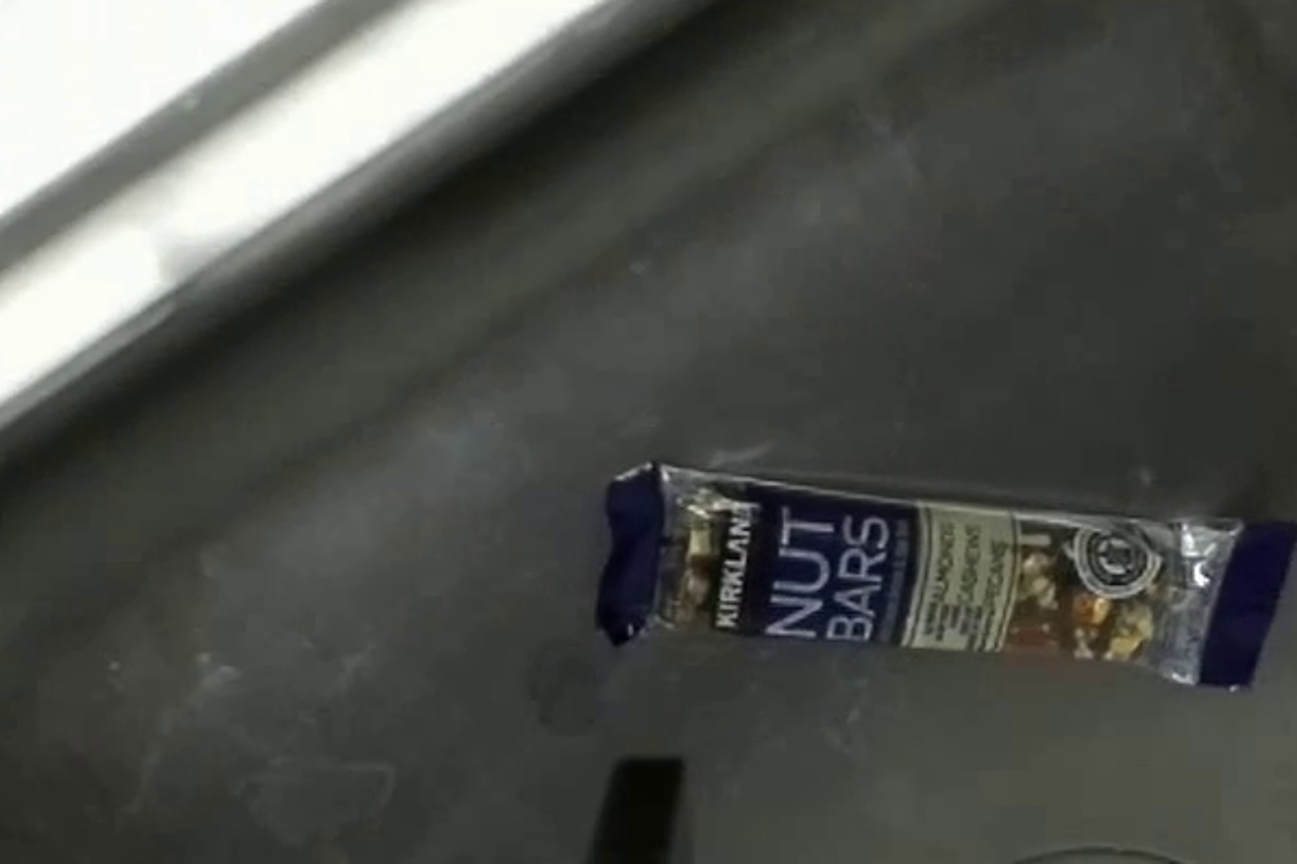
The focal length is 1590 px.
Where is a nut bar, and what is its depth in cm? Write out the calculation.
Pixel: (760, 558)
Edge pixels: (613, 550), (1277, 601)
Apparent span = sqrt((1277 - 613)**2 + (601 - 550)**2) = 666 px
Actual span ~ 16.0 cm
Distance = focal length * actual span / apparent span = 1590 * 16.0 / 666 = 38.2 cm
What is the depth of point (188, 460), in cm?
35.0
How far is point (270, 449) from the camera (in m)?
0.351
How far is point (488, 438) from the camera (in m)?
0.357
